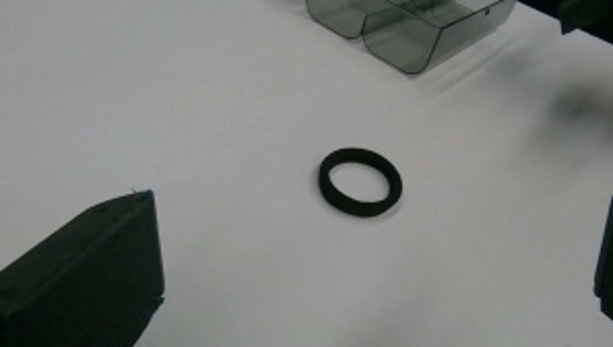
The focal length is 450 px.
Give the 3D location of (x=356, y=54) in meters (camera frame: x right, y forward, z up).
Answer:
(0.040, 0.357, 0.095)

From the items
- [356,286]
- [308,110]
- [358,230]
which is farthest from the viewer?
[308,110]

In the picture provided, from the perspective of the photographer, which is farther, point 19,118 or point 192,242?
point 19,118

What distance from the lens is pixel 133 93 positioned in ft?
0.89

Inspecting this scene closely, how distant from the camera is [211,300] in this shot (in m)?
0.19

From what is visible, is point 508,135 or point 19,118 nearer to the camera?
point 19,118

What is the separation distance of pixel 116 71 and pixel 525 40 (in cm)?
39.2

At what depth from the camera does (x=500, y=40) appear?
0.44m

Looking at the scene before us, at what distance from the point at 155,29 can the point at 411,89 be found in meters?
0.19

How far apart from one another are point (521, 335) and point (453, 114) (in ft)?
0.56

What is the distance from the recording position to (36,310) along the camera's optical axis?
0.195 feet

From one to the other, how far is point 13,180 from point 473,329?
221mm

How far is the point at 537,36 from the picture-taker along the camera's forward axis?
0.47 m

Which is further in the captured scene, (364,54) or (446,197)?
(364,54)

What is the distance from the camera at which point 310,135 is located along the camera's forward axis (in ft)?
0.91

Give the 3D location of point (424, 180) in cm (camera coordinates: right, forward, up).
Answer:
(7.1, 26.6, -0.4)

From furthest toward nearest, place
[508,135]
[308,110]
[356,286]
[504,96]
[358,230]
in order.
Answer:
1. [504,96]
2. [508,135]
3. [308,110]
4. [358,230]
5. [356,286]

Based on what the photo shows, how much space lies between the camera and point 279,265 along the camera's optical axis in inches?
8.09

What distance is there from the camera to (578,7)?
0.32 metres

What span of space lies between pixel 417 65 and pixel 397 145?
8.8 cm

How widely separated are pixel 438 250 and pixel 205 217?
119 millimetres

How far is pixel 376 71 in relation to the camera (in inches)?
13.57

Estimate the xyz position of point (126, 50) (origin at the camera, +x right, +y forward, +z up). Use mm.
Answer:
(-116, 301, 80)
